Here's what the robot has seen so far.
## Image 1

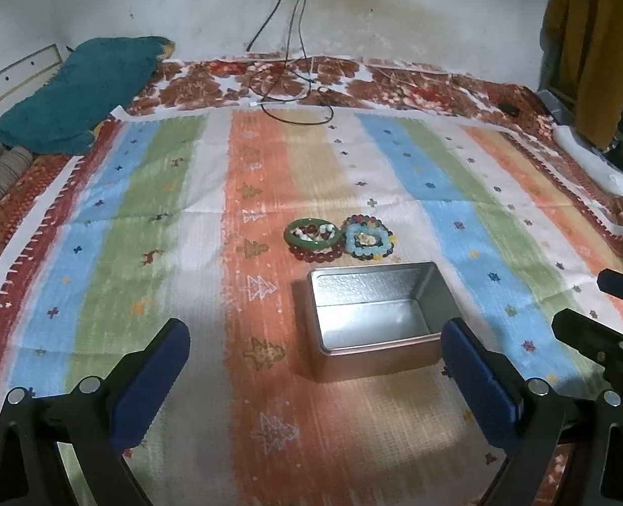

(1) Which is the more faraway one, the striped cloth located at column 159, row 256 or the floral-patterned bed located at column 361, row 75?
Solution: The floral-patterned bed
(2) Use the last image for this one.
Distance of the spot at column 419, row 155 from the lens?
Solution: Approximately 63.5 cm
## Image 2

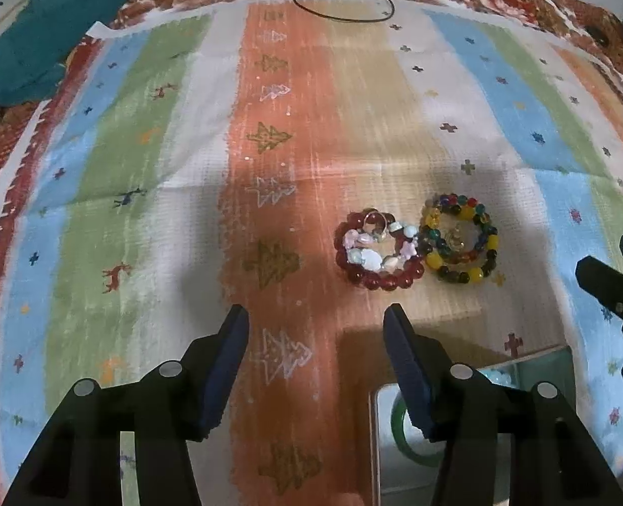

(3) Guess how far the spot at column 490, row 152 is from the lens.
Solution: Approximately 28.0 cm
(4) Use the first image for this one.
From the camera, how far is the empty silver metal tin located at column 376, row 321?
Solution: Approximately 33.3 cm
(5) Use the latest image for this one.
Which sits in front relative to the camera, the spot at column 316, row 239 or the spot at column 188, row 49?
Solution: The spot at column 316, row 239
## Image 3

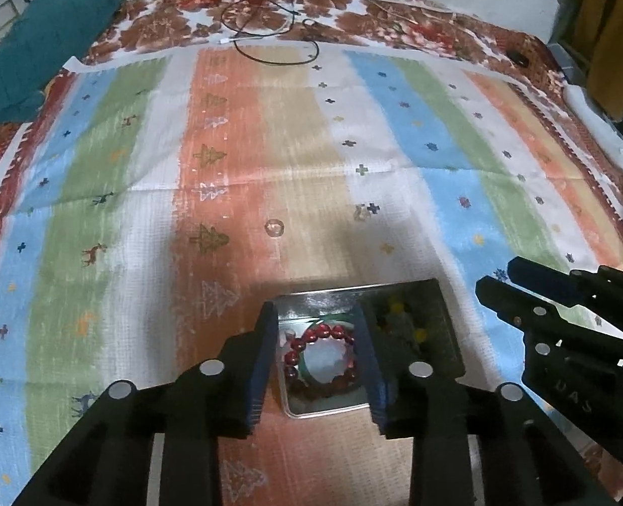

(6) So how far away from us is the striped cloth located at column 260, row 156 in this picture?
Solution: Approximately 38.3 cm
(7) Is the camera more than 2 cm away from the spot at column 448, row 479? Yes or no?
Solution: Yes
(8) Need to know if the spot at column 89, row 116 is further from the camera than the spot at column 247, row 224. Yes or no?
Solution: Yes
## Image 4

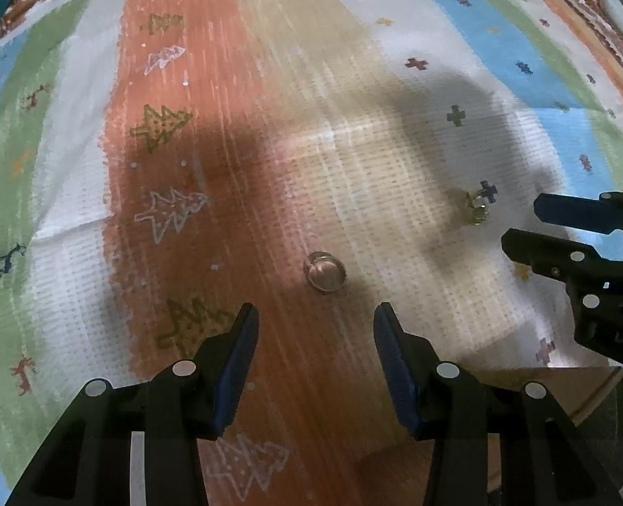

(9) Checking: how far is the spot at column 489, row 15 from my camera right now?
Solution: Approximately 23.9 cm
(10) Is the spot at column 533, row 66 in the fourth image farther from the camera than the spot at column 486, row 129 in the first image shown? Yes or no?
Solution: No
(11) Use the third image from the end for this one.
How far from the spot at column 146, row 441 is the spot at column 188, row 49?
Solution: Approximately 47.5 cm
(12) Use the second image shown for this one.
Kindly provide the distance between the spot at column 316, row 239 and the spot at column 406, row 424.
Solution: Approximately 15.7 cm
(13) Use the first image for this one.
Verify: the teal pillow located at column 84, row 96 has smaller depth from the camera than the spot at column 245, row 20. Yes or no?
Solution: Yes
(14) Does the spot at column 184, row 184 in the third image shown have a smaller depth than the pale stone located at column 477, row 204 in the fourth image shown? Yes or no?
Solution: No
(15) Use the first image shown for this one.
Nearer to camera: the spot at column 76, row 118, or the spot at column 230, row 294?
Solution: The spot at column 230, row 294
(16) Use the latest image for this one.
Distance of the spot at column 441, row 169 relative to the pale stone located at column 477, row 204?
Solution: Approximately 3.2 cm
